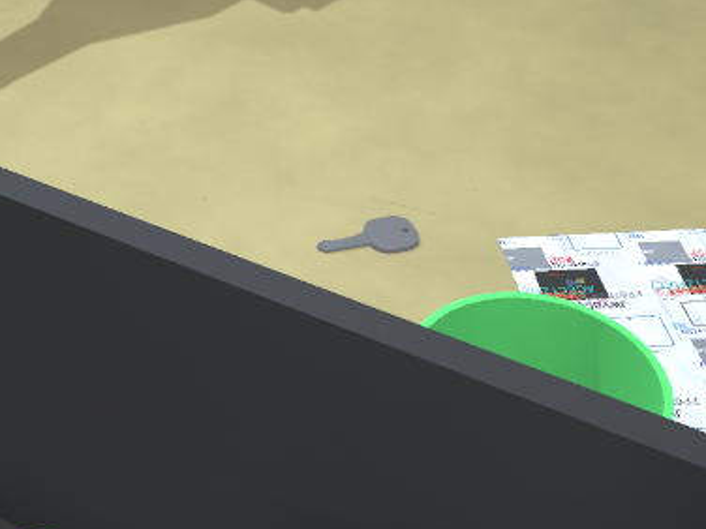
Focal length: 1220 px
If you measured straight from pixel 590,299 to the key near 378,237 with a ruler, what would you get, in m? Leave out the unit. 0.106
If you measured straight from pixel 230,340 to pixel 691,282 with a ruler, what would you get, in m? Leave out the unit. 0.339
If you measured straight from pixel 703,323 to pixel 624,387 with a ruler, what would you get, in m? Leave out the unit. 0.190
